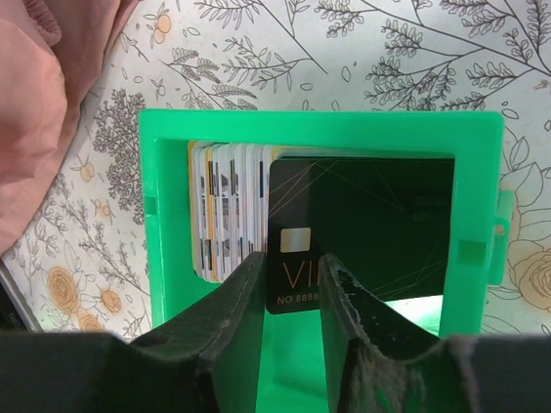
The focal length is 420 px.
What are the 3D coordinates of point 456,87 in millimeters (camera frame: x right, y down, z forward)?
(74, -49, 169)

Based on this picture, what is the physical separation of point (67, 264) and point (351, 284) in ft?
0.926

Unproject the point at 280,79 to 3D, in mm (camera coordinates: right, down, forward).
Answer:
(3, -62, 208)

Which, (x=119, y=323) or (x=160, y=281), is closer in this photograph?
(x=160, y=281)

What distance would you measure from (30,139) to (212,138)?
0.191 m

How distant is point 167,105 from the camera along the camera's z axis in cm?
24.8

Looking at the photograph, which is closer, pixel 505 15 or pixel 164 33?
pixel 505 15

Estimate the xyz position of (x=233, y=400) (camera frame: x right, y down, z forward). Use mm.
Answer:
(-7, 33, 71)

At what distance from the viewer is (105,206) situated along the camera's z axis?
0.960 ft

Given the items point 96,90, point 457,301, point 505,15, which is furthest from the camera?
point 96,90

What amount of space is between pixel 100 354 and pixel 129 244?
0.268 m

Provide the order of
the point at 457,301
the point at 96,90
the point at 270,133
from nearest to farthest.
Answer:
the point at 457,301
the point at 270,133
the point at 96,90

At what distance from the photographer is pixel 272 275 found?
144 millimetres

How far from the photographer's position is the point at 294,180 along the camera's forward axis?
13.8 centimetres

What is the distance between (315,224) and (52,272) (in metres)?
0.278

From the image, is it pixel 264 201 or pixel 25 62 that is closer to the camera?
pixel 264 201

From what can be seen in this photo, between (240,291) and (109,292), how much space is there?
0.235 meters

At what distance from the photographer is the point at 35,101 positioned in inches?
10.15

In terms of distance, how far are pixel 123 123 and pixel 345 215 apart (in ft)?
0.597

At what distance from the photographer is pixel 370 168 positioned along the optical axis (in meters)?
0.139

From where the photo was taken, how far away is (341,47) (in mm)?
190

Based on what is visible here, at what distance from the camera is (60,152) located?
0.967 feet

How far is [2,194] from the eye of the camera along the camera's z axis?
0.334 metres
